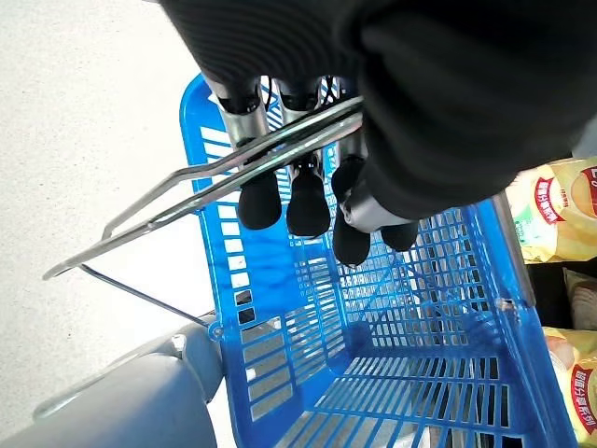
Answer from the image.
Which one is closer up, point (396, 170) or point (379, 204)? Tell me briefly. Point (396, 170) is the nearer one.
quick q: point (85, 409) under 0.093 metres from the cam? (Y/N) N
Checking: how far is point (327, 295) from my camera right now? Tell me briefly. Approximately 0.436 metres.
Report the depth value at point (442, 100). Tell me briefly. Around 0.054 metres.
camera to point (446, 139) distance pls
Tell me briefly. Approximately 0.060 metres.
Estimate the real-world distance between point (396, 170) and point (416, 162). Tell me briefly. It's about 0.007 metres.
